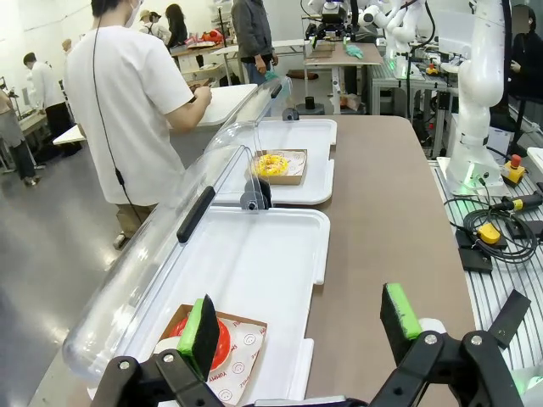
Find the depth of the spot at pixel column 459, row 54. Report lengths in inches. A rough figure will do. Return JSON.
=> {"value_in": 76}
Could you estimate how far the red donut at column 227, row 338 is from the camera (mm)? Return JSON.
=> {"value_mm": 396}
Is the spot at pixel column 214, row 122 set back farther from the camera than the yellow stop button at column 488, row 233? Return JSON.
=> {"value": true}
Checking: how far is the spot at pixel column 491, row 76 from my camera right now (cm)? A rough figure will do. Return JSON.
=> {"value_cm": 61}
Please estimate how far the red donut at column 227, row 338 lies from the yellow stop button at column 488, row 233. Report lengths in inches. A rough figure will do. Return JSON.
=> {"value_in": 27}
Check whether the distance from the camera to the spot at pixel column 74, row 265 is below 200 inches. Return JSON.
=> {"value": true}
